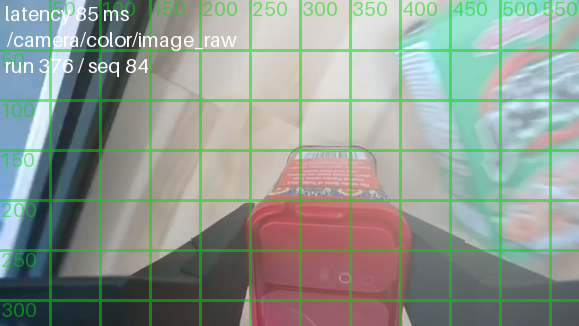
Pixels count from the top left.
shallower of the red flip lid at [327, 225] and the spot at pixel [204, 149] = the red flip lid at [327, 225]
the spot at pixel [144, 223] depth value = 0.18m
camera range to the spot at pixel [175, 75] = 0.16m
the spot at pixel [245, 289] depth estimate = 0.09m
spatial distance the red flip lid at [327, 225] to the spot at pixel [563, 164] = 0.12m
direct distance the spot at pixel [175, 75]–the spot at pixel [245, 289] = 0.12m
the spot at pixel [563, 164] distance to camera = 0.13m
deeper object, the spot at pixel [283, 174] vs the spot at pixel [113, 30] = the spot at pixel [113, 30]
